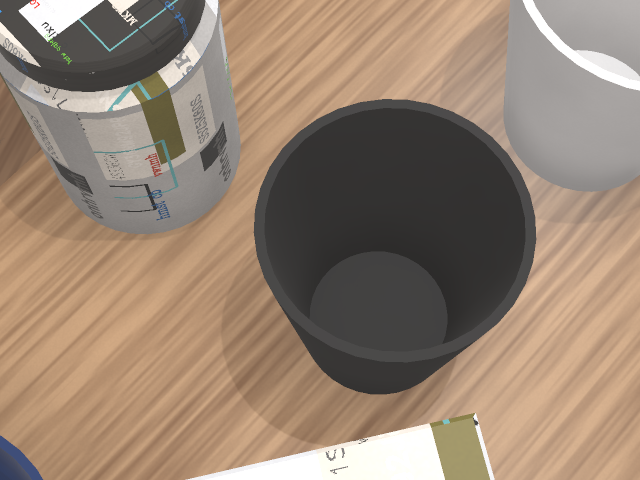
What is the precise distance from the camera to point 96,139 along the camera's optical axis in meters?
0.325

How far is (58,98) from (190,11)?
46 mm

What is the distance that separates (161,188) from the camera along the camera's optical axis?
1.198 ft

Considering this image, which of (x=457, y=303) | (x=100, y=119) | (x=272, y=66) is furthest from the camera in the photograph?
(x=272, y=66)

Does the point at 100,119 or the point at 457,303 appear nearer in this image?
the point at 100,119

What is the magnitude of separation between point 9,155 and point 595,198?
0.226 m

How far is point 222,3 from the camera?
17.40 inches

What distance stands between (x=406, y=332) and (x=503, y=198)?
0.282 ft

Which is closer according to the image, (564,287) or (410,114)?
(410,114)

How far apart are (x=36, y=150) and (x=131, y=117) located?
118mm

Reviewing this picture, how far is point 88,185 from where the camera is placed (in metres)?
0.363

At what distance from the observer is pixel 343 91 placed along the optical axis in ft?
1.403

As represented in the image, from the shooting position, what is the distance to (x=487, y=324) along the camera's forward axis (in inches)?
11.63

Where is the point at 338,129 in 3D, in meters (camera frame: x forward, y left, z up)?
(0.322, -0.006, 0.033)

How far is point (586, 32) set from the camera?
1.378 ft

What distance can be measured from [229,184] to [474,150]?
4.59 inches

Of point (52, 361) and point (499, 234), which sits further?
point (52, 361)

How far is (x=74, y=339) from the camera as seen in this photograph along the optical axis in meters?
0.392

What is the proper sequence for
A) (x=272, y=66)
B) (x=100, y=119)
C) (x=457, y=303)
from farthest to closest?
(x=272, y=66) > (x=457, y=303) > (x=100, y=119)

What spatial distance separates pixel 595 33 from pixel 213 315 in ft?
0.602

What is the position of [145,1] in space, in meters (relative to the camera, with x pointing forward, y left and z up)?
(0.298, 0.048, 0.066)

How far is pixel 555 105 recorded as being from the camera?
0.350 metres

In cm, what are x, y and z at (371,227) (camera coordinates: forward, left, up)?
(38.3, -1.8, 0.4)
